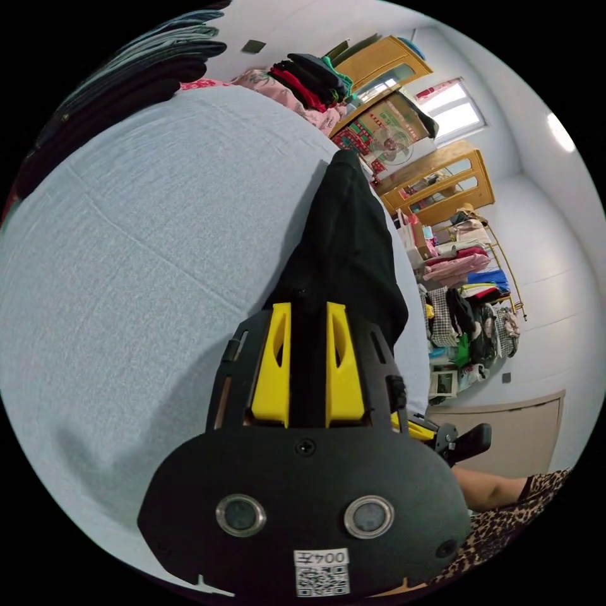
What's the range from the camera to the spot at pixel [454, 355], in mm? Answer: approx. 1343 mm
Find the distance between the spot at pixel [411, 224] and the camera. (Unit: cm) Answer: approx. 210.2 cm
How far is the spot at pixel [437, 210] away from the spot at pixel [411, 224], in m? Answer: approx. 0.928 m
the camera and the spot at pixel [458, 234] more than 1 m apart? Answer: yes
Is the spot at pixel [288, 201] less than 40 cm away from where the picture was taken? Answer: yes
